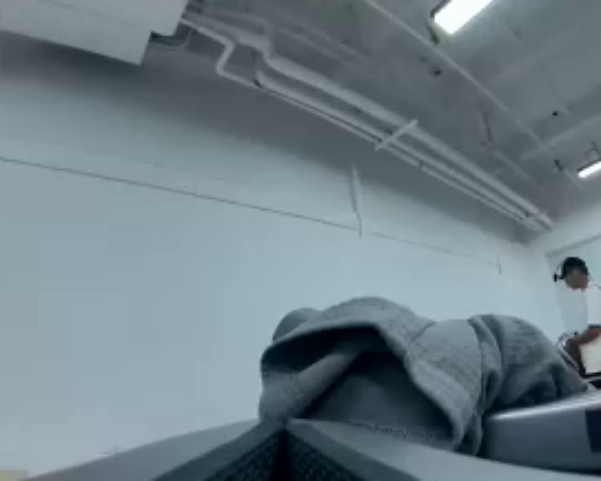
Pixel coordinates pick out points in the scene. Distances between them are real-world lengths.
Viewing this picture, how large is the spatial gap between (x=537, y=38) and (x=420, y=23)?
54.94 inches

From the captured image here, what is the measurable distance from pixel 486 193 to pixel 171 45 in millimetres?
3444

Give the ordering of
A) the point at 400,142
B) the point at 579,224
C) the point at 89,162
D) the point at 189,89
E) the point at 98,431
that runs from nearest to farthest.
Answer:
the point at 98,431 < the point at 89,162 < the point at 189,89 < the point at 400,142 < the point at 579,224

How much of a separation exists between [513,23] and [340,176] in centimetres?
236.4

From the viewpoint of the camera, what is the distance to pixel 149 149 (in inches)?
73.39

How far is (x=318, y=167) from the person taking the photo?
2.684 meters

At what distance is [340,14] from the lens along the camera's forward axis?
100.38 inches

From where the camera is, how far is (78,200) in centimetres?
150.5

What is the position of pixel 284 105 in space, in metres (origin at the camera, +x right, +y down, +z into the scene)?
(-0.127, -1.161, 2.762)

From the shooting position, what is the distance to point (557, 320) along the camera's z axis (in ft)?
14.539

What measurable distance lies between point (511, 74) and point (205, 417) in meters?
4.374

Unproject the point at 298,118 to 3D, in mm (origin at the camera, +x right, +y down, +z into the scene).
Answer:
(-14, -1046, 2780)

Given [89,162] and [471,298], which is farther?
[471,298]

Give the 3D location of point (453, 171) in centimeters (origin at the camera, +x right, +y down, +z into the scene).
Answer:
(149.8, -68.0, 311.7)

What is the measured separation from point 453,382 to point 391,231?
2.906 m

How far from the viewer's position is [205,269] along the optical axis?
1.788 meters

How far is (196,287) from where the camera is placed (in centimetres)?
172.0

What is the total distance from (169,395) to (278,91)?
187.0 centimetres

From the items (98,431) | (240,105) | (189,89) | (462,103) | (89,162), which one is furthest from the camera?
(462,103)

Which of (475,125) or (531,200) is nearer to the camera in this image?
(475,125)

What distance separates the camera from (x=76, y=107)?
167.9 centimetres

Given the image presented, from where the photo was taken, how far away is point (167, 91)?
6.895 feet

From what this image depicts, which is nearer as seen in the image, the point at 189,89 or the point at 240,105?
the point at 189,89
